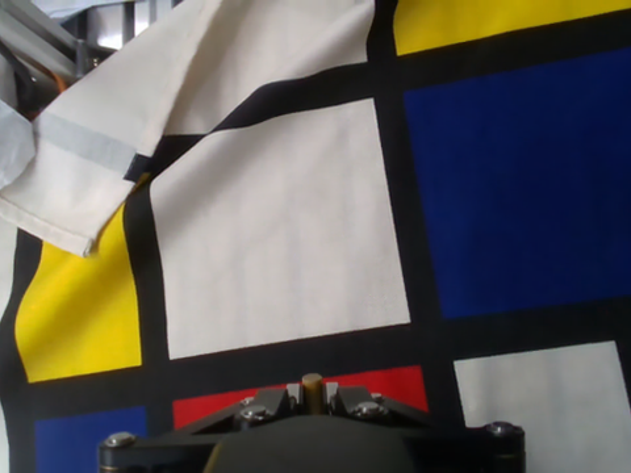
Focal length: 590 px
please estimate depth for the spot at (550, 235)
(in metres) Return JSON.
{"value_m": 0.372}
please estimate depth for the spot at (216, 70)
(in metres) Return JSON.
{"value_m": 0.422}
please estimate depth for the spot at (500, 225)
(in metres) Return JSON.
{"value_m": 0.378}
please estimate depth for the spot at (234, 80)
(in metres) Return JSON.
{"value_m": 0.423}
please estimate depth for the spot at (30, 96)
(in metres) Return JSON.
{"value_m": 0.421}
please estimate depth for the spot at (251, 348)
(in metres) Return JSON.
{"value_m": 0.393}
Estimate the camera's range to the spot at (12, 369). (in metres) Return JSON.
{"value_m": 0.413}
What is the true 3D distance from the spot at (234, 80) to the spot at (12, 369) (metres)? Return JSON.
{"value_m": 0.252}
